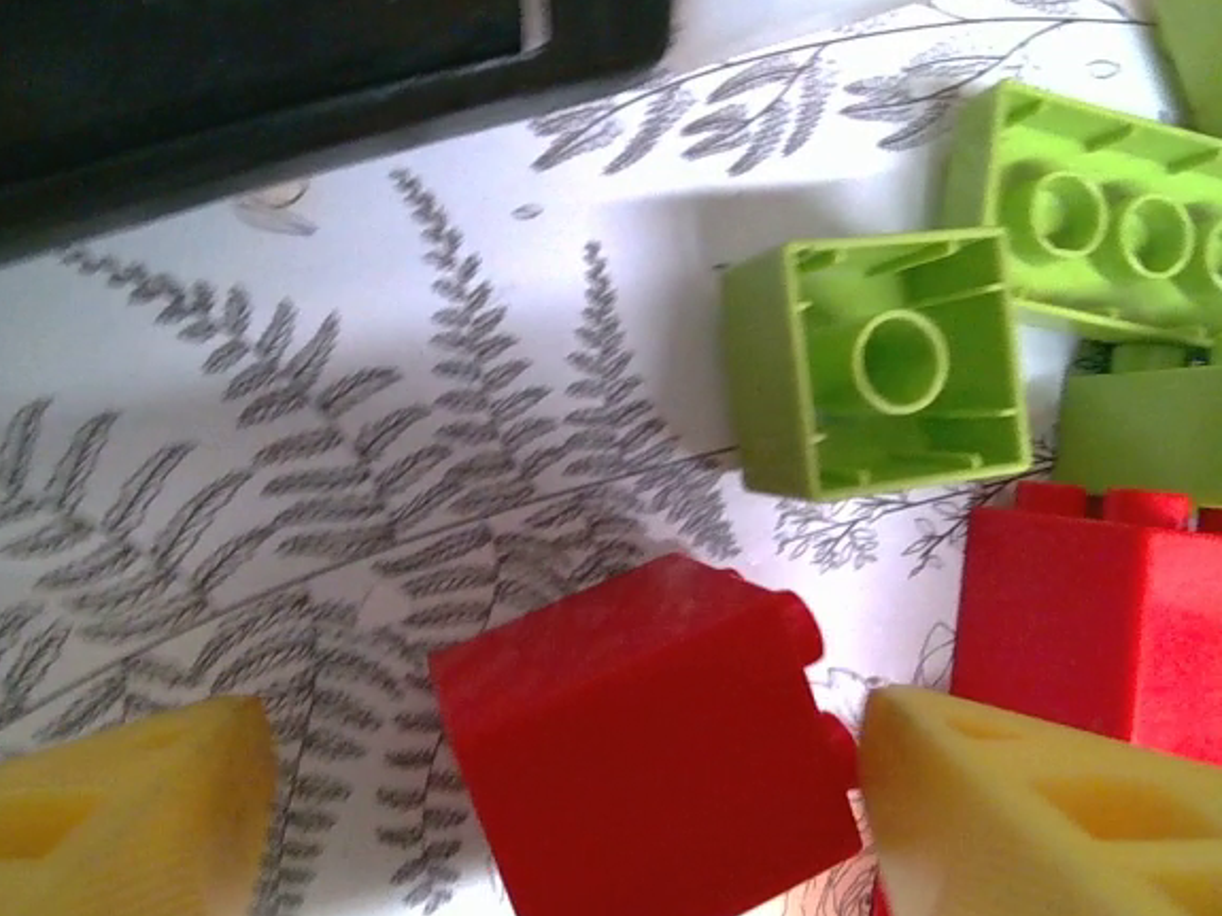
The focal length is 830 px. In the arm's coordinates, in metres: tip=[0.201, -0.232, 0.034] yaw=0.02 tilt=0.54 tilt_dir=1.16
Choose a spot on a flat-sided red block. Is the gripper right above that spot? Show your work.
Flat-sided red block: at (657, 774)
Spot straight below the gripper: (565, 729)
Offset right in the image ≈ 0.007 m
Offset up in the image ≈ -0.001 m
Image right, in the arm's axes = (cos(yaw), sin(yaw)) = (cos(0.02), sin(0.02)) = (1.000, 0.020)
Image up, in the arm's axes = (-sin(yaw), cos(yaw)) = (-0.020, 1.000)
Move = offset right × image right + offset up × image up = 0.007 × (1.000, 0.020) + (-0.001) × (-0.020, 1.000) = (0.007, -0.001) m
New position = tip + move = (0.201, -0.232) + (0.007, -0.001) = (0.208, -0.233) m
Distance to move = √(0.007² + (-0.001)²) = 0.007 m
Lined up (within 0.02 m)? 0.007 < 0.02, so yes
